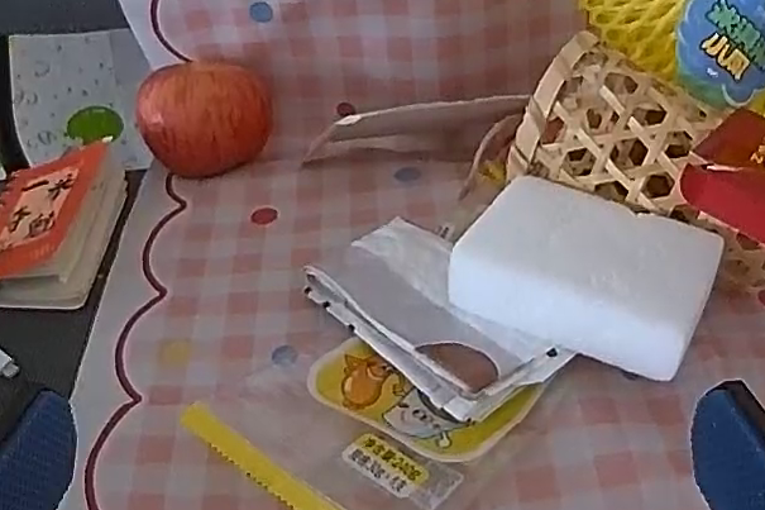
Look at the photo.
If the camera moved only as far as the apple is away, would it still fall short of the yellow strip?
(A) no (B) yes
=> A
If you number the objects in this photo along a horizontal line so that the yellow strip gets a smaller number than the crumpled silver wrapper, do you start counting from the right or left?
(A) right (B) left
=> B
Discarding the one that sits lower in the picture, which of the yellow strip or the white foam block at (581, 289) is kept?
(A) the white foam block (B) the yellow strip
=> A
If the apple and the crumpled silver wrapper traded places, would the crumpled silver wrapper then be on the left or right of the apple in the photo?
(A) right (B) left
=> B
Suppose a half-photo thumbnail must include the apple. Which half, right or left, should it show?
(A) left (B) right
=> A
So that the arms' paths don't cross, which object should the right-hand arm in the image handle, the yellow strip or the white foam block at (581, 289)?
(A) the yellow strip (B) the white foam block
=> B
